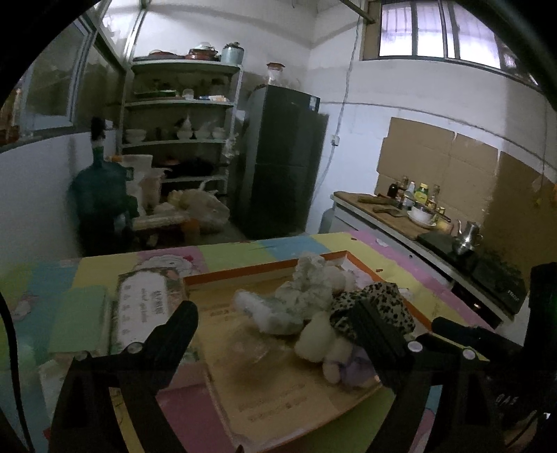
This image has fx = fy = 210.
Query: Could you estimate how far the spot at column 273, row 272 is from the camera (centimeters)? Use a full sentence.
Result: The spot at column 273, row 272 sits 33.2 cm from the camera.
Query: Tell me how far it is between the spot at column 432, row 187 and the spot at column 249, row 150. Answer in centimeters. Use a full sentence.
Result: The Euclidean distance from the spot at column 432, row 187 to the spot at column 249, row 150 measures 156.7 cm.
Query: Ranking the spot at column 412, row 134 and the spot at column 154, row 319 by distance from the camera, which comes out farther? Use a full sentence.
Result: As for the spot at column 412, row 134 and the spot at column 154, row 319, the farther away is the spot at column 412, row 134.
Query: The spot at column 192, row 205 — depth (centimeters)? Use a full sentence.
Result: The spot at column 192, row 205 lies at roughly 103.2 cm from the camera.
